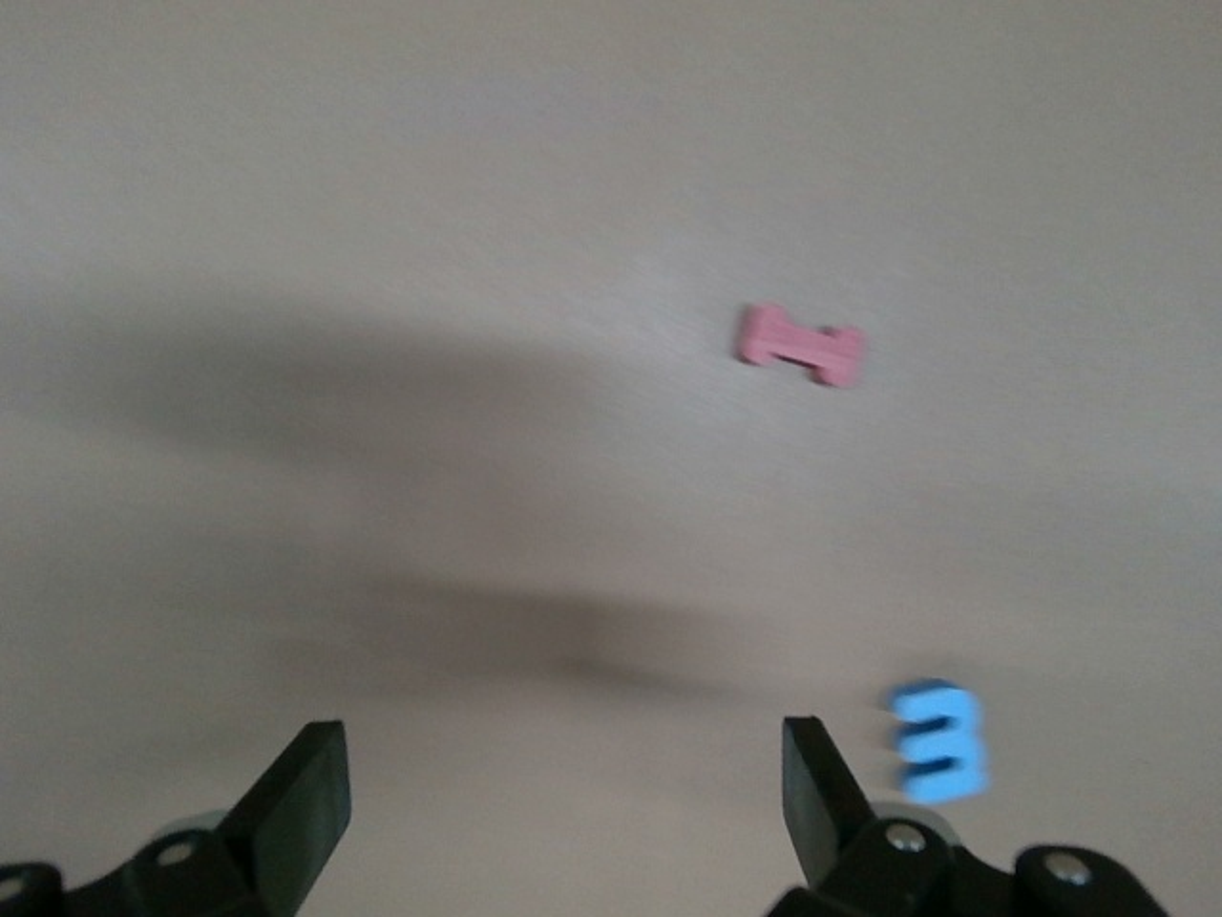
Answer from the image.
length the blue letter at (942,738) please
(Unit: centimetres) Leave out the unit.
3.9

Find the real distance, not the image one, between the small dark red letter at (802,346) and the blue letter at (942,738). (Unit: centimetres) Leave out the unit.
12.9

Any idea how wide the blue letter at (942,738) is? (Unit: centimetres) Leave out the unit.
2.6

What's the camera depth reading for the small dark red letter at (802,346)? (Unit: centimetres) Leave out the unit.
20.7

